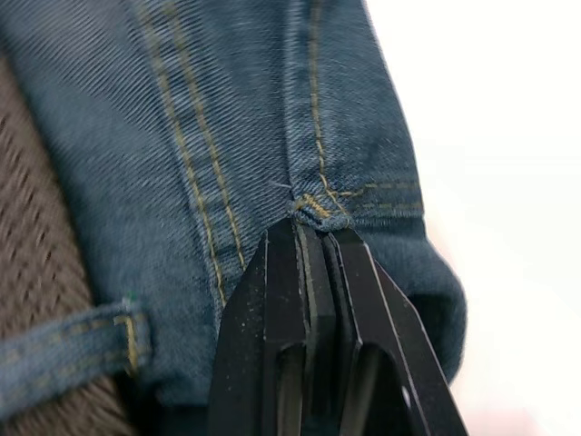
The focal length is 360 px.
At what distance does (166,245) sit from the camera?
9.4cm

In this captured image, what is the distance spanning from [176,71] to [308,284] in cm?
6.9

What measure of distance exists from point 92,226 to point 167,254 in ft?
0.077

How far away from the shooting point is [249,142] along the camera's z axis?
10.0 cm

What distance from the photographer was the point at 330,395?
0.215ft

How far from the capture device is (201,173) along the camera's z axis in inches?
3.80

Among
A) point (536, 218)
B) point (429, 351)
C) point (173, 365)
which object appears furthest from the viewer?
point (536, 218)

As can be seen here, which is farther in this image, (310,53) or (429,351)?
(310,53)

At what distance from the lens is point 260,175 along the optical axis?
0.324 ft

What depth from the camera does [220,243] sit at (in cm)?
9.4

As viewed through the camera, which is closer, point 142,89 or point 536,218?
point 142,89

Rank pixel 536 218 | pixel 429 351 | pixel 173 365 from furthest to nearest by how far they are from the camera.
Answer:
1. pixel 536 218
2. pixel 173 365
3. pixel 429 351

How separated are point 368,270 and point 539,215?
0.424 ft

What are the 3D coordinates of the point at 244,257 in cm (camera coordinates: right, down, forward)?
(-1.2, 1.1, 9.4)

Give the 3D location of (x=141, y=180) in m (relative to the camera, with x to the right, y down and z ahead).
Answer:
(-0.041, -0.010, 0.098)

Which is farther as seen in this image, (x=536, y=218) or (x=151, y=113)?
(x=536, y=218)

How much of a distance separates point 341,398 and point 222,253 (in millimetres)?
47

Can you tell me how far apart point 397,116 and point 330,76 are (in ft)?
0.083

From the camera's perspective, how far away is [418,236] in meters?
0.111

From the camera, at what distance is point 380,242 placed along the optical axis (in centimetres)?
10.1

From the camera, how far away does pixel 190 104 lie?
9.8 centimetres

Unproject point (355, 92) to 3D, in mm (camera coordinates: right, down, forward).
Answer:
(19, -37, 107)

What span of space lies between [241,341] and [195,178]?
0.169 feet
